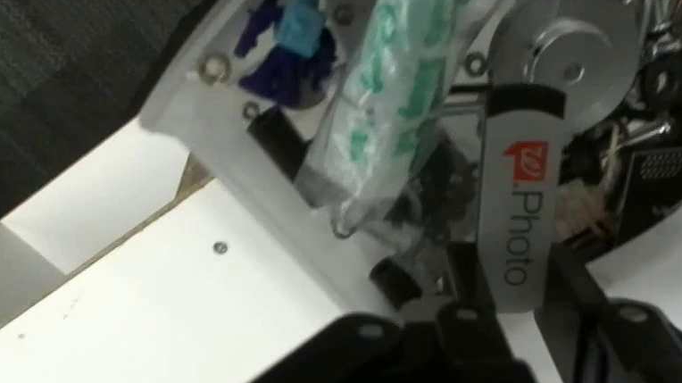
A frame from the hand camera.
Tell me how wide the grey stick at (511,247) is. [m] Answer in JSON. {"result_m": 0.019}
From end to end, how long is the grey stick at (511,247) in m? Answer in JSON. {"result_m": 0.055}
